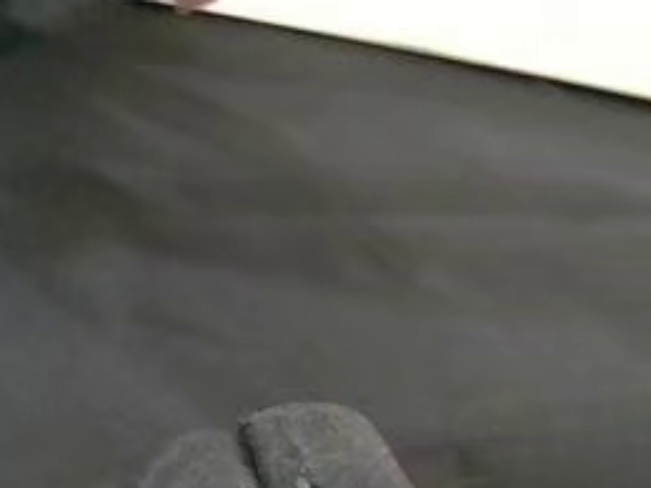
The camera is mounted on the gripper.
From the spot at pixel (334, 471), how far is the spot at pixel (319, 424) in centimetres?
1.0 cm
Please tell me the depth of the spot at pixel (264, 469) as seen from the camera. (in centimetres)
8.2 cm
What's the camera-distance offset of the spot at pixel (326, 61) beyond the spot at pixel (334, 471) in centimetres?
25.2 cm
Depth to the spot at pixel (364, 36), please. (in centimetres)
34.3 cm
